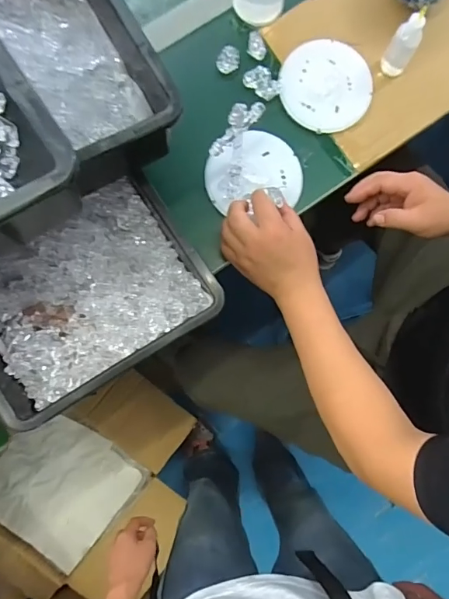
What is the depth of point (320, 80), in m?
0.620
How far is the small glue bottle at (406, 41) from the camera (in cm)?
59.2
